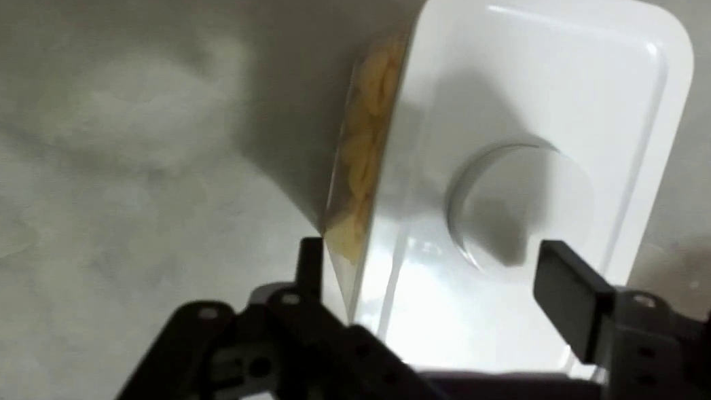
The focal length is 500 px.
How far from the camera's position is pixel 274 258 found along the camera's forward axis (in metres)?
0.351

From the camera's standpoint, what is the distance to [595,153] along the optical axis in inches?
7.24

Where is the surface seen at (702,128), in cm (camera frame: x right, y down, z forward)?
(25.5, -5.3, 37.3)

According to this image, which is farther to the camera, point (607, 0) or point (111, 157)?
point (111, 157)

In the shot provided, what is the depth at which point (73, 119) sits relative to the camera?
30.9 centimetres

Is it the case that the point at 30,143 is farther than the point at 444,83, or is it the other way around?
the point at 30,143

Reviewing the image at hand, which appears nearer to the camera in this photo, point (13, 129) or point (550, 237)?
point (550, 237)

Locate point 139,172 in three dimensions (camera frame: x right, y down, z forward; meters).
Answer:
(-0.141, -0.018, 0.323)

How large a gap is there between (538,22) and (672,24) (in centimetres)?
5.0

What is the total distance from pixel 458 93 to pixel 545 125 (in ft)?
0.113

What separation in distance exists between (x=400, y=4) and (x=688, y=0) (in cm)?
20.0

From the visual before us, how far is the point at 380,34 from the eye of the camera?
1.059ft

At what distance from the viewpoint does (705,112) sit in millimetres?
370

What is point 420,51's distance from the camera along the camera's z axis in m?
0.163

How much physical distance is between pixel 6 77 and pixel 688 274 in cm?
50.6

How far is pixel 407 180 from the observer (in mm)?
173

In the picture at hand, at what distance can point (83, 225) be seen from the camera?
326 mm
